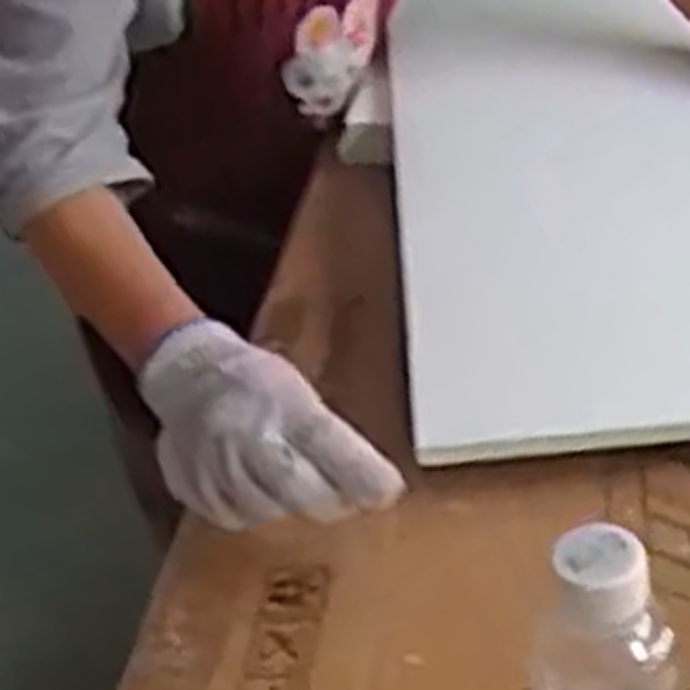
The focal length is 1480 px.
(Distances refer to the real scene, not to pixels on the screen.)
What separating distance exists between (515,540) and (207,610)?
0.510ft

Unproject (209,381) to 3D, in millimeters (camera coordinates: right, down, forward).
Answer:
(-66, 17, 745)

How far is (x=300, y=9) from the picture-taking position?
965 mm

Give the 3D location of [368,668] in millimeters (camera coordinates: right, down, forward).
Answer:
(12, 151, 707)

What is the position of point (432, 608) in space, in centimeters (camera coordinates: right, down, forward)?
(4.3, 12.7, 72.6)

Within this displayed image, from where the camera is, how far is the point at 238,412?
0.719 meters

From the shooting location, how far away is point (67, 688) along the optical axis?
164.8 centimetres

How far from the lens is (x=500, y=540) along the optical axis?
0.747 m

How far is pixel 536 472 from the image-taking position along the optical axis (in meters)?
0.779

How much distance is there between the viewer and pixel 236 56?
989mm

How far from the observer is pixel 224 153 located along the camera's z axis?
3.599 feet

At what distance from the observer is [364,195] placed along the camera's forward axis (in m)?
0.991

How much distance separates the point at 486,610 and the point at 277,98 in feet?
1.531

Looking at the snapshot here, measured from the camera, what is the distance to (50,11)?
865 mm
